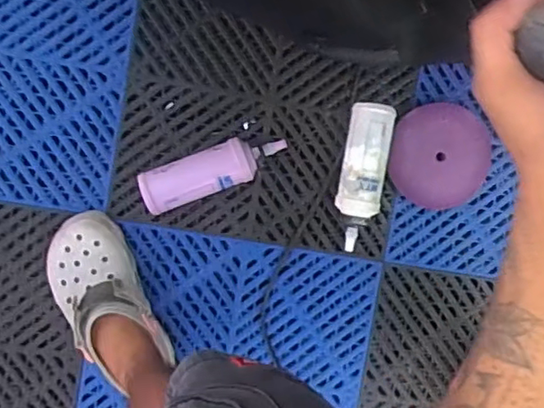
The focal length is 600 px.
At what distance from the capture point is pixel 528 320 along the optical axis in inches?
10.82

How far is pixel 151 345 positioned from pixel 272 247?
0.210 m

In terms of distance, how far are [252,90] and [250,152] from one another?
0.104m

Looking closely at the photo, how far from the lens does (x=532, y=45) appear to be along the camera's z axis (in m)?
0.268

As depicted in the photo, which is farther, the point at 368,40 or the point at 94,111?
the point at 94,111

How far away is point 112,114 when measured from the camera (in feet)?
2.701

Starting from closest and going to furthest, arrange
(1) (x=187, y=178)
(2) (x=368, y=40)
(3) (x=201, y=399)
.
(3) (x=201, y=399) < (2) (x=368, y=40) < (1) (x=187, y=178)

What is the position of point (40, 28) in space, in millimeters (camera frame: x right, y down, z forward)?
(-308, -234, 804)

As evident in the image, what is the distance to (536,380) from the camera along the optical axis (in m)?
0.269

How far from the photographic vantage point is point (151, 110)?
818 mm

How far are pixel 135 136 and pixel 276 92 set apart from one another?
0.669 feet

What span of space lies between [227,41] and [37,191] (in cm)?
32.8

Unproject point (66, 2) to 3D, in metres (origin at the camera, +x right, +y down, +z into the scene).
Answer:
(-0.273, -0.268, 0.804)

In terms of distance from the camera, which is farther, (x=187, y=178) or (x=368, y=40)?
(x=187, y=178)

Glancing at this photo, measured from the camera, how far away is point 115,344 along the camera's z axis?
771 millimetres

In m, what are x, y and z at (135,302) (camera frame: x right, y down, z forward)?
(-0.176, 0.128, 0.779)

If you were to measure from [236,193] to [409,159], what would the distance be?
0.837ft

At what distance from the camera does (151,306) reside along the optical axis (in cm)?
84.4

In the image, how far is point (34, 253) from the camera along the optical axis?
2.746ft

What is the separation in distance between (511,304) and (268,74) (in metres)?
0.616

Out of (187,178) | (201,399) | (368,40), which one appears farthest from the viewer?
(187,178)

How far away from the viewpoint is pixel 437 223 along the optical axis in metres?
0.898

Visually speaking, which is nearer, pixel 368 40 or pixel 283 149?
pixel 368 40
